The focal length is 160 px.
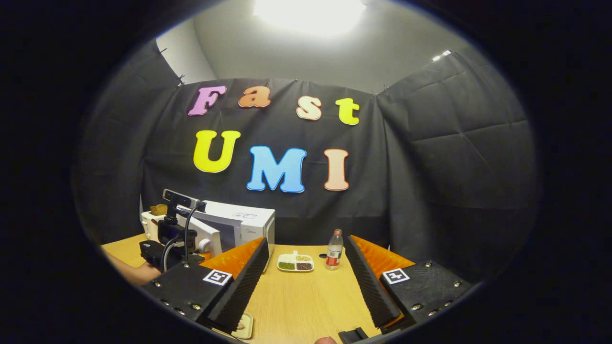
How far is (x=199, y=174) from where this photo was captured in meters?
0.815

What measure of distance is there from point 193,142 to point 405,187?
1.386 m

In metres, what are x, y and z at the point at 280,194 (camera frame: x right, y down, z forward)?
(-0.152, 0.130, 0.881)

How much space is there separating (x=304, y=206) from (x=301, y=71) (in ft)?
7.729

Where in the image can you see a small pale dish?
(247, 328)

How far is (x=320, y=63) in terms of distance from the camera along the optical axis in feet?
5.754

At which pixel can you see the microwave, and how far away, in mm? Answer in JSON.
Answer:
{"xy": [244, 222], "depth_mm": 456}

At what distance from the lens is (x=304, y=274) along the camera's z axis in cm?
47.2

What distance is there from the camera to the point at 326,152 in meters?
0.949

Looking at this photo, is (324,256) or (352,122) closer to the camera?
(324,256)

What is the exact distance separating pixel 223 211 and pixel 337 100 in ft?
3.701

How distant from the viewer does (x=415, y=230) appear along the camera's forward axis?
2.010 feet

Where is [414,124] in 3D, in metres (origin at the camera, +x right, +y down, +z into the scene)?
(0.631, -0.337, 0.687)

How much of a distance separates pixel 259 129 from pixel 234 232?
2.384ft

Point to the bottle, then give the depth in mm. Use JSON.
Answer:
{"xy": [334, 250], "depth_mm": 522}

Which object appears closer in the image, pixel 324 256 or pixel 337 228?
pixel 324 256

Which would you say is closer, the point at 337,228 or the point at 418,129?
the point at 418,129

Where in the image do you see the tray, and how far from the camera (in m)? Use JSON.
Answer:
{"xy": [295, 262], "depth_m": 0.541}

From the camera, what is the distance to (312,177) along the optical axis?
917 millimetres

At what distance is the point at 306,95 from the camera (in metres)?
1.022

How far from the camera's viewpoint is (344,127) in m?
0.996
